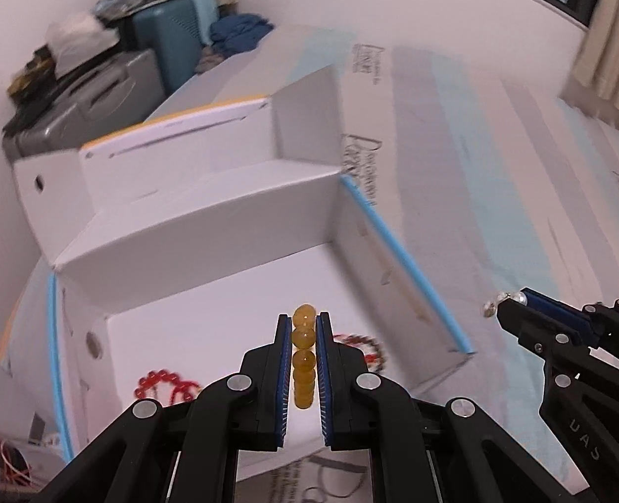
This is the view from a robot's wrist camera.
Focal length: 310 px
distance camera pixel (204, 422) Roughly 5.8 cm.
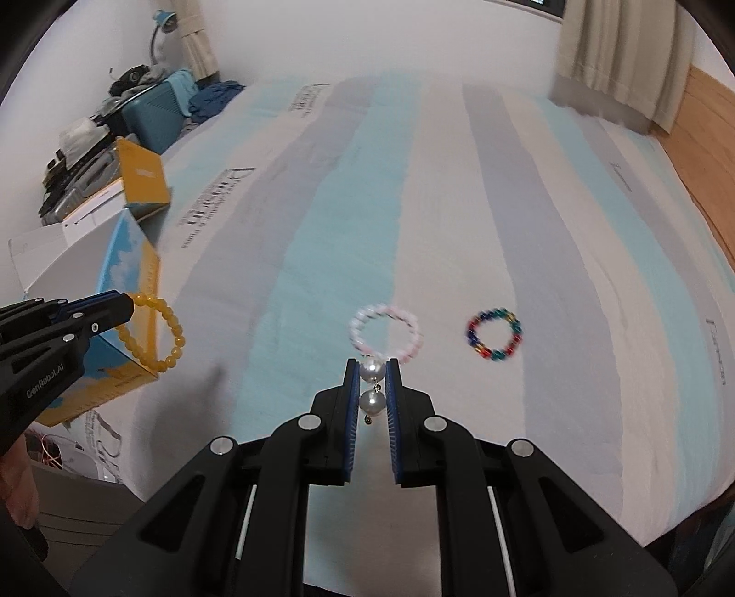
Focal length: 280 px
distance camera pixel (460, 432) Roughly 6.8 cm.
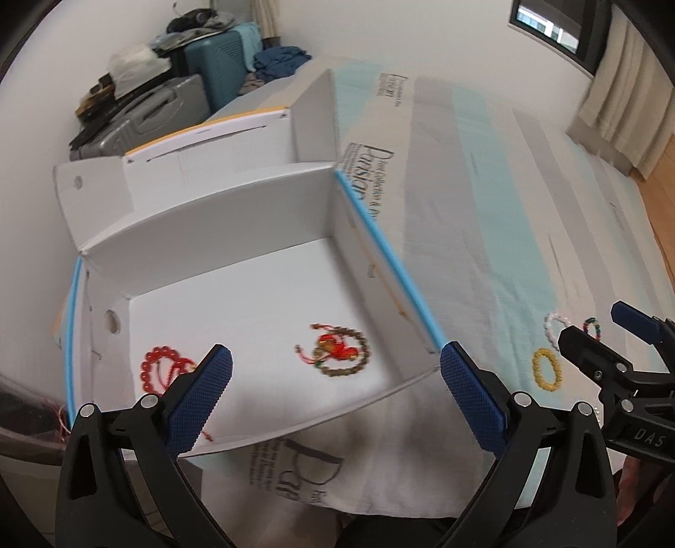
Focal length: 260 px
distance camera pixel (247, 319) Roughly 29.9 cm.
